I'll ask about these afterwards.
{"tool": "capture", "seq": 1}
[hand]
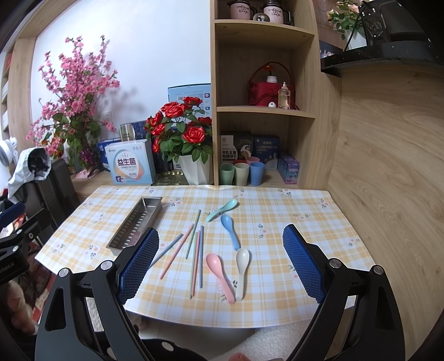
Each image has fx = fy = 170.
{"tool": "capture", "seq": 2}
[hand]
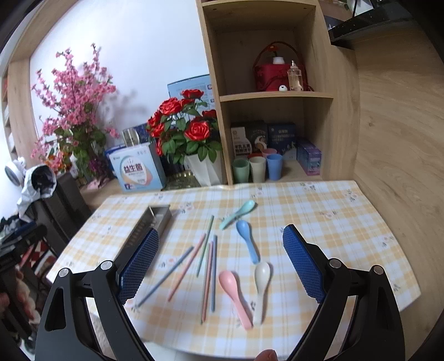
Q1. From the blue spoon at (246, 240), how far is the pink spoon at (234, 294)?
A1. about 15.6 centimetres

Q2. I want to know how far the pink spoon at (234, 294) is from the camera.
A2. about 30.2 centimetres

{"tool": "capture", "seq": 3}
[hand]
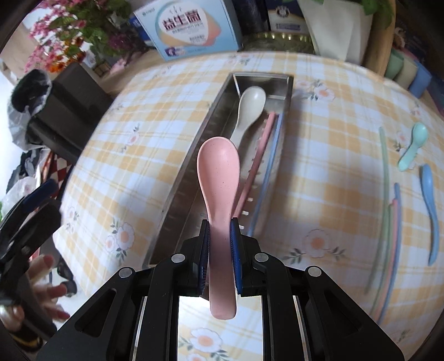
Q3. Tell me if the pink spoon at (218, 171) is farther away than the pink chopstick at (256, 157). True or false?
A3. false

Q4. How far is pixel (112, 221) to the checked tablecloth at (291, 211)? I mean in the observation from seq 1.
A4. about 69.4 centimetres

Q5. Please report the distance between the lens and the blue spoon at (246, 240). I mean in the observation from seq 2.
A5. about 42.9 centimetres

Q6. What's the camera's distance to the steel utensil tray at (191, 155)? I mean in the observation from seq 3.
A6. about 18.1 centimetres

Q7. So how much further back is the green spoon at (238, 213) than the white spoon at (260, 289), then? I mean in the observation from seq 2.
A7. about 21.8 centimetres

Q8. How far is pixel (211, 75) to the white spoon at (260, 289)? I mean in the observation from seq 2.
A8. about 61.4 centimetres

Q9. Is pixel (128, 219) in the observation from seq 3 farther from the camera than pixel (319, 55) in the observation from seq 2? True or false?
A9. false

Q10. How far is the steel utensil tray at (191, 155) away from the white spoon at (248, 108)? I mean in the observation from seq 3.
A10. about 11.0 centimetres

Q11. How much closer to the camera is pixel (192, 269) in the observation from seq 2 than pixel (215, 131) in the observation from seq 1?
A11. 26.3 centimetres

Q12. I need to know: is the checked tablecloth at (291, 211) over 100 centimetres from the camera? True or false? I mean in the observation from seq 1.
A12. false

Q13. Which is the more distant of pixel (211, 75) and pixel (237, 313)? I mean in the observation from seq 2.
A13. pixel (211, 75)

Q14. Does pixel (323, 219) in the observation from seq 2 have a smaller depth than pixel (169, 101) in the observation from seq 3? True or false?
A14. false

